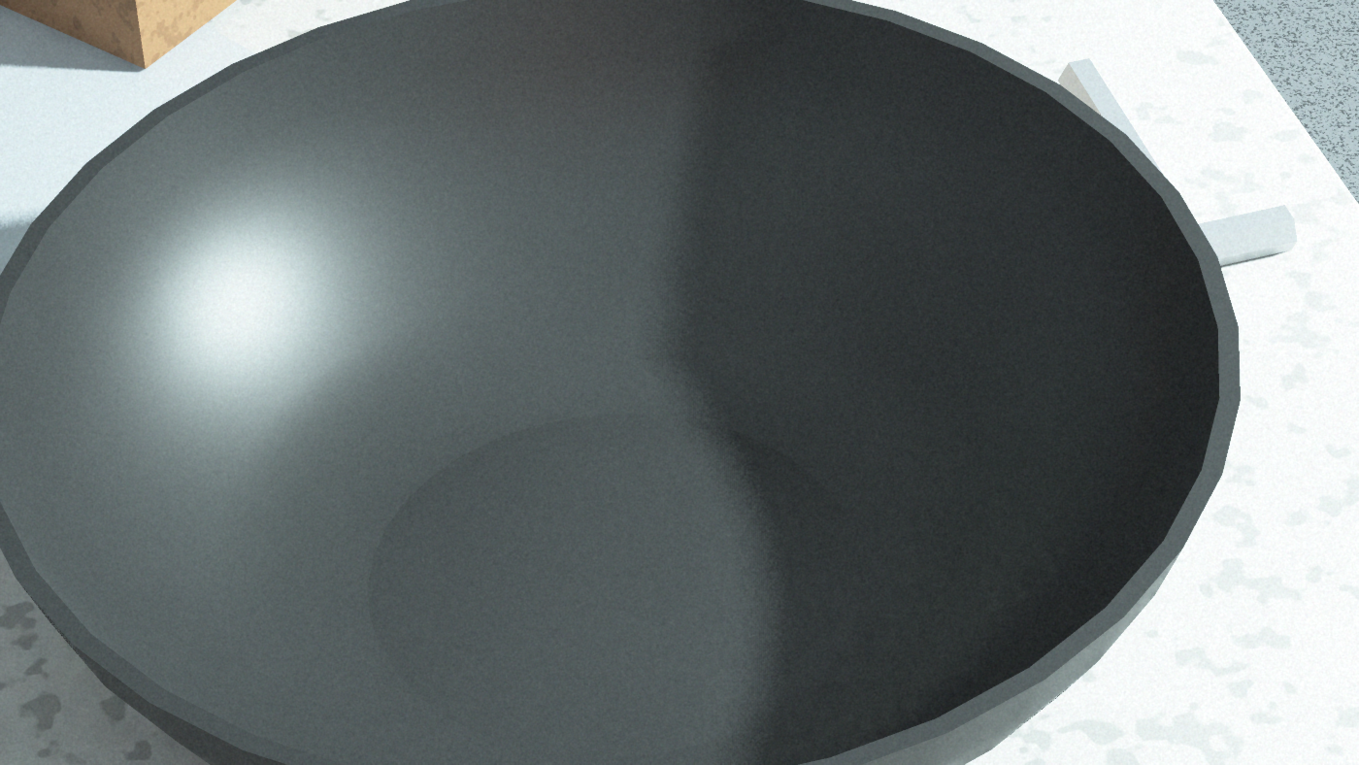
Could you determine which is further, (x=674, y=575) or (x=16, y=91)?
(x=16, y=91)

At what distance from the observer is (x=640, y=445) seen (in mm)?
658

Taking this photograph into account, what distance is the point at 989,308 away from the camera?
0.653 metres

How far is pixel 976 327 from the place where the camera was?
653 mm

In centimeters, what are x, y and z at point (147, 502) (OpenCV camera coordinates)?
(-8.0, 1.8, 62.8)

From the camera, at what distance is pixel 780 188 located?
673 millimetres

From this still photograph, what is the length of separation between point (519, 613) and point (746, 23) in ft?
0.352

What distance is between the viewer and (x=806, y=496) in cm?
64.7

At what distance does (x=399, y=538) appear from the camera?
2.110 ft

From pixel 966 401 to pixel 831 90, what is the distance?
5.7 centimetres

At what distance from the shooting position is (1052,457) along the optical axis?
0.632 metres

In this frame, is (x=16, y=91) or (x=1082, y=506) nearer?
(x=1082, y=506)

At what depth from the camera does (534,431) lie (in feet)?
2.168

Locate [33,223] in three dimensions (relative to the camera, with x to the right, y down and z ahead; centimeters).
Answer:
(-9.8, -2.4, 62.9)

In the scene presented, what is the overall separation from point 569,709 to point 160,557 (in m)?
0.066

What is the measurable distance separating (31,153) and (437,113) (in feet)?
0.295

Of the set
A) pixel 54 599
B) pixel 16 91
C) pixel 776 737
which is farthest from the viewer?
pixel 16 91

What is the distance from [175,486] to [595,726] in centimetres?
7.7

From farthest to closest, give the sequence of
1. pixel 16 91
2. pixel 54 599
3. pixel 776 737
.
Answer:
pixel 16 91 > pixel 776 737 > pixel 54 599

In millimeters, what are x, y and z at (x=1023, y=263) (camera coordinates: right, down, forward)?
(54, -19, 650)

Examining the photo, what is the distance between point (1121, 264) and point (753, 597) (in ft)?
0.249

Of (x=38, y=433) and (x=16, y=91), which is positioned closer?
(x=38, y=433)

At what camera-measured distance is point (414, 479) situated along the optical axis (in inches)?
25.70
